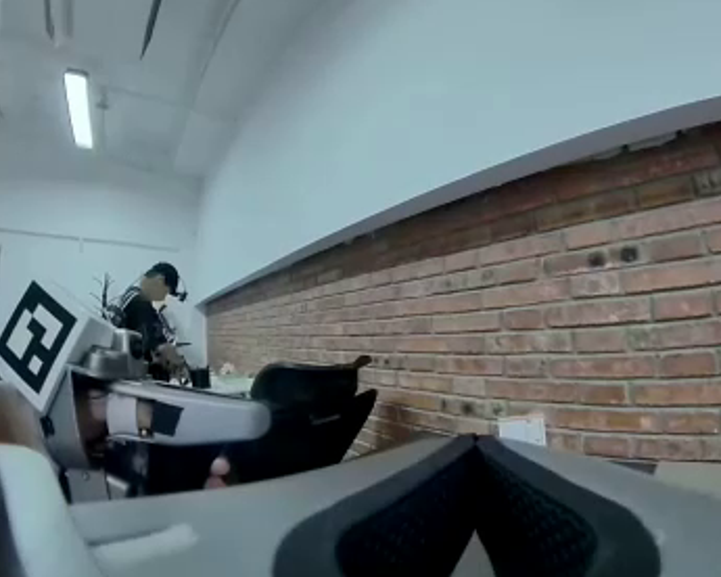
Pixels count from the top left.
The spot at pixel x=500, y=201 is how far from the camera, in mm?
Roughly 733 mm.
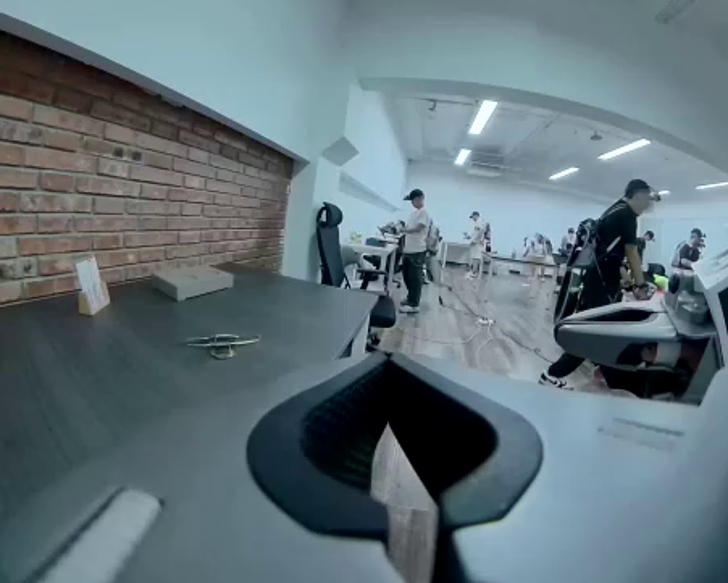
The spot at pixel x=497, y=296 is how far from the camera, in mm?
Roughly 3887 mm.
